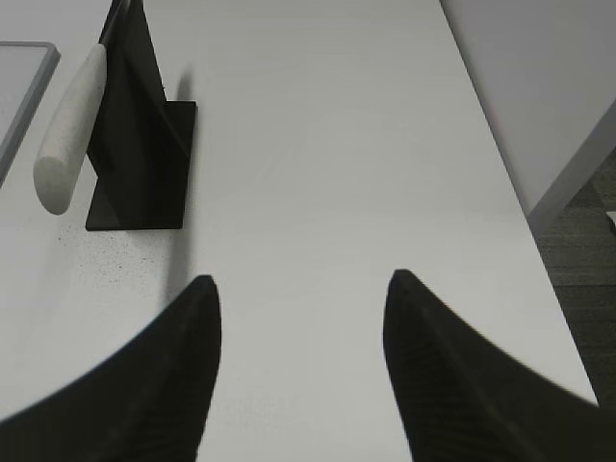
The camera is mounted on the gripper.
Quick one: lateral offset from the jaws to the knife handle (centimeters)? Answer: left by 12.5
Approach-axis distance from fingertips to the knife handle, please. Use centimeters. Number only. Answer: 14.3
